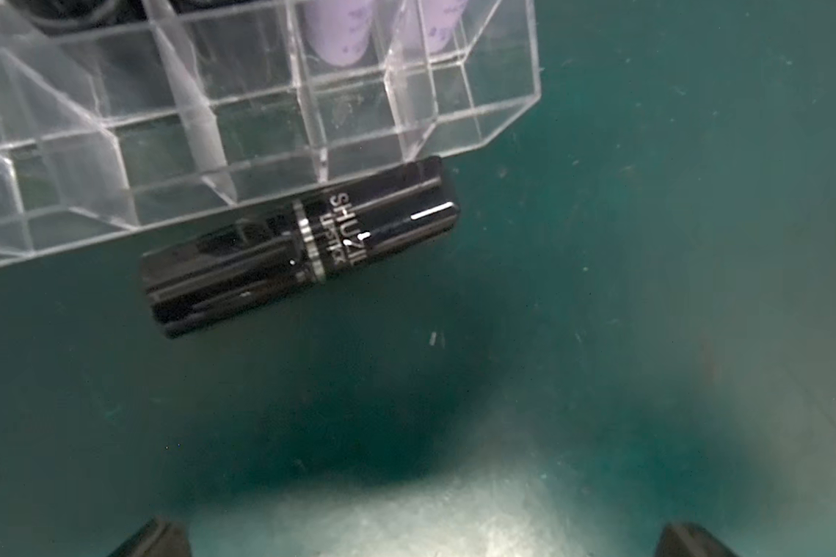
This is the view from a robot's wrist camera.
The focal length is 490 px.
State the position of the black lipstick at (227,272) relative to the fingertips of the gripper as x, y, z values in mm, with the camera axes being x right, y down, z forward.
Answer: -46, -50, 21
